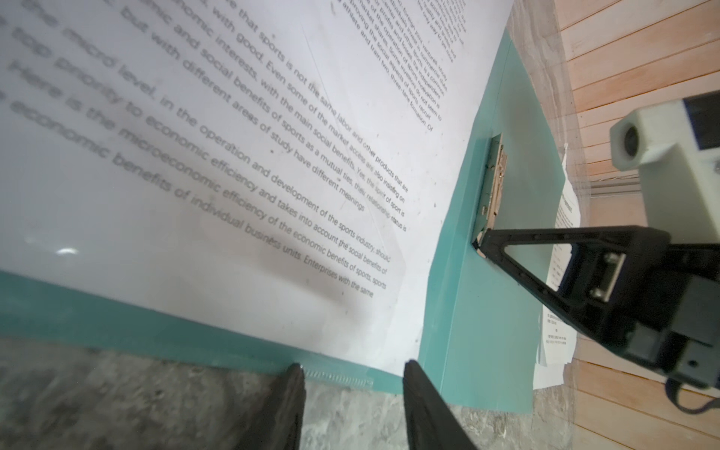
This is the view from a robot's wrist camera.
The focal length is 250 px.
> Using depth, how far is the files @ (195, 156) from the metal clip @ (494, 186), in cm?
20.5
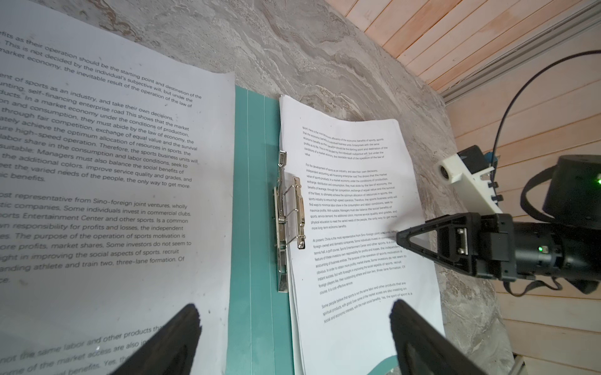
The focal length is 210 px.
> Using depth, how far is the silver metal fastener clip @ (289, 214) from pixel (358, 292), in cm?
13.6
